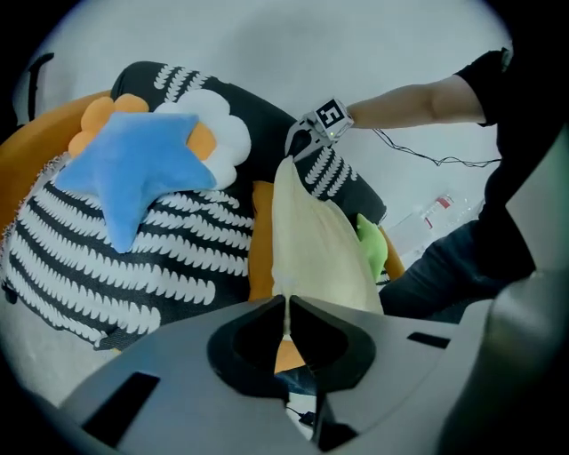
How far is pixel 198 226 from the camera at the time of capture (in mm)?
265

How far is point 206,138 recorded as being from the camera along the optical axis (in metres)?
0.32

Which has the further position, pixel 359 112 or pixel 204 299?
pixel 359 112

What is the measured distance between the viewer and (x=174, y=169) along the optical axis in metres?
0.21

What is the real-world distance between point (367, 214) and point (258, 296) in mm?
805

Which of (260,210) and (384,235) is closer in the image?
(260,210)

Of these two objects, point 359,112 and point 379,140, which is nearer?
point 359,112

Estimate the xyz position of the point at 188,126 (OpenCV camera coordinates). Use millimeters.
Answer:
(-261, -274, 264)

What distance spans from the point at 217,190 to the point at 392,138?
2.728 ft

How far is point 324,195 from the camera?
609 mm

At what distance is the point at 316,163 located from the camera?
1.681ft

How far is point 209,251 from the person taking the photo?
0.825 feet

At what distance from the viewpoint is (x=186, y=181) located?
0.24m

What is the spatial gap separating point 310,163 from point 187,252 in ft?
1.68

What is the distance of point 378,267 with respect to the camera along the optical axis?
609 mm

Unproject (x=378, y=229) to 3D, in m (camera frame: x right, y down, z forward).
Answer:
(0.546, 0.011, 0.691)

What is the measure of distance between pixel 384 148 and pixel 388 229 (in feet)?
2.71

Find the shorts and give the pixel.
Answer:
[311,241]
